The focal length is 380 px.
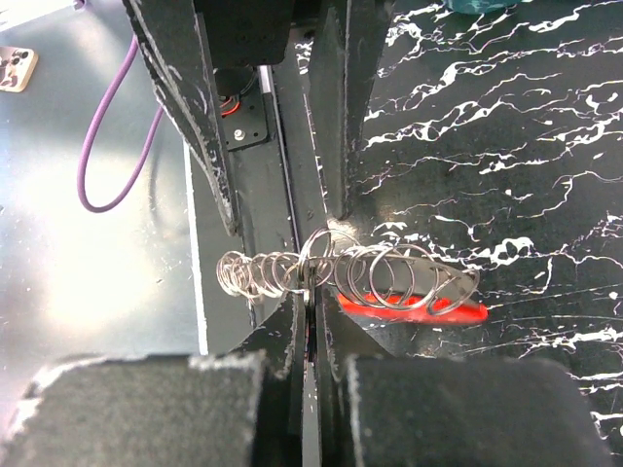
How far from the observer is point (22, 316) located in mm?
501

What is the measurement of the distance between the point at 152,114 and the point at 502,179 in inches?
18.12

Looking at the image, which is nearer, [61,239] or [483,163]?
[483,163]

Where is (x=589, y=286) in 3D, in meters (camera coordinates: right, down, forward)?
(0.264, 0.047, 0.363)

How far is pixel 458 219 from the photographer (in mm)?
406

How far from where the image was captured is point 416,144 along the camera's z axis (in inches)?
17.19

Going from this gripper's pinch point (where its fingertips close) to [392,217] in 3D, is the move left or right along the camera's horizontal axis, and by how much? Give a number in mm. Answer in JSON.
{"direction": "right", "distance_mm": 88}

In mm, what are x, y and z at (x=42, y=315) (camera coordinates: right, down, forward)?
(-358, 103, 495)

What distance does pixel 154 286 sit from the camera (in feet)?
1.533

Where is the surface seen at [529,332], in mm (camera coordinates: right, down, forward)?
(207, 92, 366)

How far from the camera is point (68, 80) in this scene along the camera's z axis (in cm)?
58.5

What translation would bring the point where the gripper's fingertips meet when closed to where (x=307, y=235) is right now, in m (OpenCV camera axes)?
(-0.008, -0.021, 0.297)

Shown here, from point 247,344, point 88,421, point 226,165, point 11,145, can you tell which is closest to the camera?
point 88,421

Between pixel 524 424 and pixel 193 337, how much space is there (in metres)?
0.451

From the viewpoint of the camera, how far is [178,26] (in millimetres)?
110

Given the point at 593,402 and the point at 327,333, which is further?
the point at 593,402

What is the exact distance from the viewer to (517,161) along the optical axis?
406mm

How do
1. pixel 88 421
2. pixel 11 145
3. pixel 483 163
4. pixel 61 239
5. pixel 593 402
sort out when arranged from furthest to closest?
pixel 11 145 → pixel 61 239 → pixel 483 163 → pixel 593 402 → pixel 88 421

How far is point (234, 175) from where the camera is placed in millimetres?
476

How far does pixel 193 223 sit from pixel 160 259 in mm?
61

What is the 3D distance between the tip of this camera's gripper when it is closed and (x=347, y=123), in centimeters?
6.3

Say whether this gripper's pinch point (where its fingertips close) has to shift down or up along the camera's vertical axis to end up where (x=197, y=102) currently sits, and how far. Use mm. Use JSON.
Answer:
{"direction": "up", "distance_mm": 63}

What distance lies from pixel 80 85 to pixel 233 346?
46.9cm

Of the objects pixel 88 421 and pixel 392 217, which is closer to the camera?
pixel 88 421

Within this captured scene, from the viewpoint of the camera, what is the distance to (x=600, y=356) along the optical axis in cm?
34.8

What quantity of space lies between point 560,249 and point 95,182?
57.6cm

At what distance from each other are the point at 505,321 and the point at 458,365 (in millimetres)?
388
